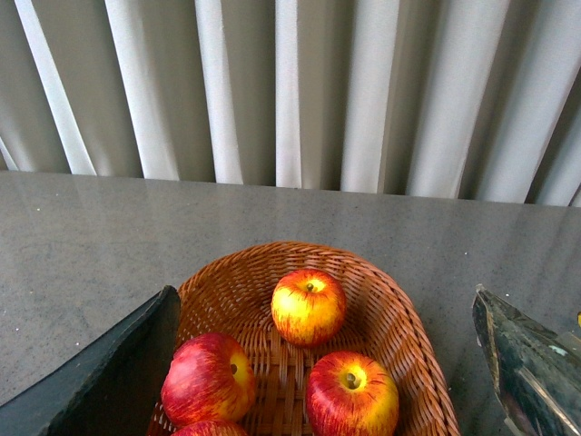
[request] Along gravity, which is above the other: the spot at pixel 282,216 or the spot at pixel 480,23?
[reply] The spot at pixel 480,23
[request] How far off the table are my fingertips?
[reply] 243 mm
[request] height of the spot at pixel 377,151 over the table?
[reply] 84 mm
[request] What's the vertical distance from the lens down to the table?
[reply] 314 mm
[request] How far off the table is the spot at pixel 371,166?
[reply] 52 mm
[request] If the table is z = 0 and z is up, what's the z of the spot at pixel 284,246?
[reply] 69 mm
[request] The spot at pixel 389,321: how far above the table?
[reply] 53 mm
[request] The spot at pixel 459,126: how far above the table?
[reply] 135 mm
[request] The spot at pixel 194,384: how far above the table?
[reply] 86 mm
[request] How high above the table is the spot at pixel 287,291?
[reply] 78 mm
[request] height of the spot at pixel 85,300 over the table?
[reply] 0 mm
